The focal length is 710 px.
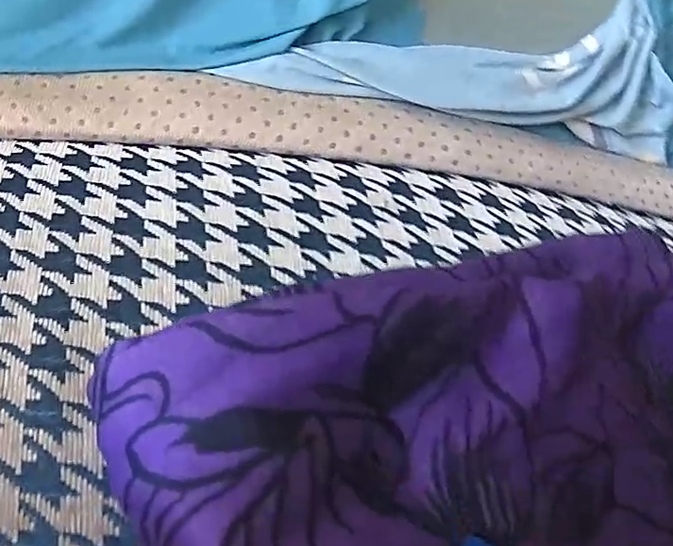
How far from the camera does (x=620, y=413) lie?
21.6 centimetres

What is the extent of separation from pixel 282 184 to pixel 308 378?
16.1cm

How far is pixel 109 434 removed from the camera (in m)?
0.170

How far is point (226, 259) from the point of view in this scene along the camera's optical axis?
0.274m

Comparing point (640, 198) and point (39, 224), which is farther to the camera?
point (640, 198)

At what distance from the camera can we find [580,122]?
39.5cm

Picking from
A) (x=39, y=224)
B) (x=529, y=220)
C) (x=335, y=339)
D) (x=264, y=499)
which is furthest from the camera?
(x=529, y=220)

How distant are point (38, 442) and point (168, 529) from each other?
0.076 m

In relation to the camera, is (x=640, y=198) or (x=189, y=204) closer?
(x=189, y=204)

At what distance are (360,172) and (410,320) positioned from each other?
16.5 cm

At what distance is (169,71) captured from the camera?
0.325 meters

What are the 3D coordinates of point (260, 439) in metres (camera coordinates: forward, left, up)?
(0.159, 0.017, -0.038)

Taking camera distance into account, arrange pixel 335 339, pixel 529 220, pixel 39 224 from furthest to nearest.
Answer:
1. pixel 529 220
2. pixel 39 224
3. pixel 335 339

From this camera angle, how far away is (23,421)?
204 mm

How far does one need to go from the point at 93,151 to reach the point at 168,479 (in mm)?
197

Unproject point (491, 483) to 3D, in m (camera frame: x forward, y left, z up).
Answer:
(0.178, -0.042, -0.054)

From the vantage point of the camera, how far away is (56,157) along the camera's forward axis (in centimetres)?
29.6

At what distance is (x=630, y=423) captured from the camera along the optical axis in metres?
0.216

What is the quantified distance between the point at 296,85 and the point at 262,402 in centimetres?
21.3

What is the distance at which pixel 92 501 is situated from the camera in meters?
0.194

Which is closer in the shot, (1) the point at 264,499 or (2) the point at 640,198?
(1) the point at 264,499

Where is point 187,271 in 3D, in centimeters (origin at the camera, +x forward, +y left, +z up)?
(26.5, 5.7, 0.1)

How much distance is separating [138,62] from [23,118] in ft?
0.202
